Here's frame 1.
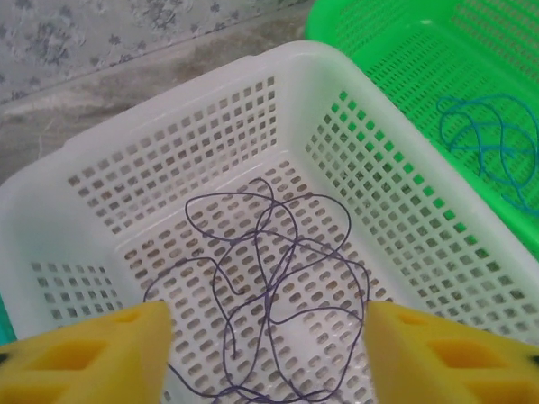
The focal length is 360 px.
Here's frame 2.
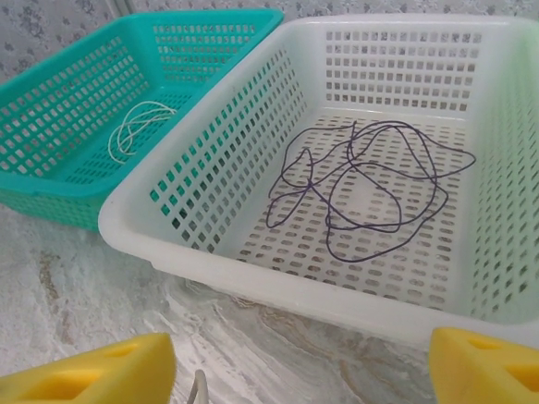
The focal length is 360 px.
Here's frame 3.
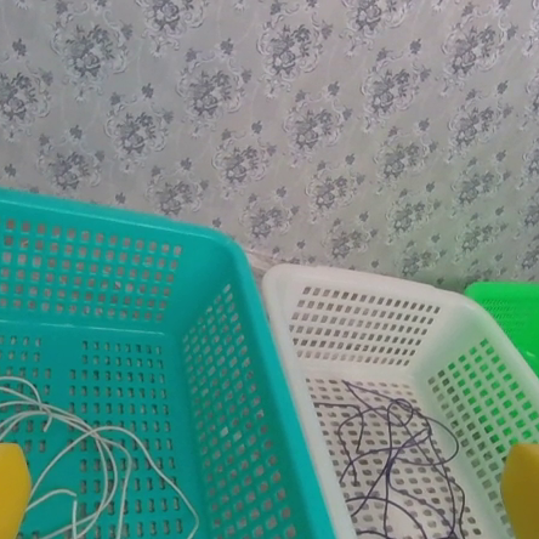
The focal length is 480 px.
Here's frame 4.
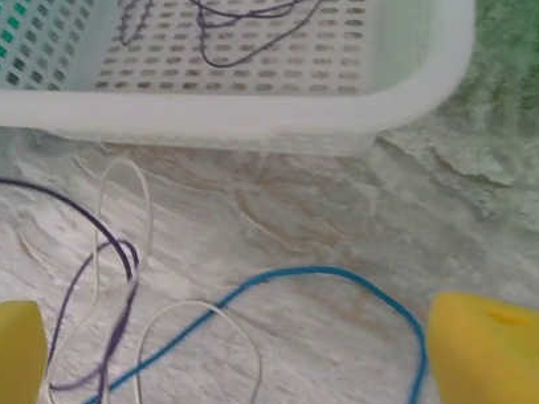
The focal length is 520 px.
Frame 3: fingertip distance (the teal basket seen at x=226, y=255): 31.2cm
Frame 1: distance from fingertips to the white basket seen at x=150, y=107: 18.2cm
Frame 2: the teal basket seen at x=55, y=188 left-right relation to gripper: left
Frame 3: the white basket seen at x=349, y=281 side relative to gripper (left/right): right
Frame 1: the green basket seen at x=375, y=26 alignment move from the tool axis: right: 11.6cm, then up: 6.6cm
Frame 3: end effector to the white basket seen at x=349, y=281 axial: 32.9cm
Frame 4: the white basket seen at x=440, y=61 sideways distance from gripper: right: 6.8cm
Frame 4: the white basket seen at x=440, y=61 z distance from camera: 16.8cm
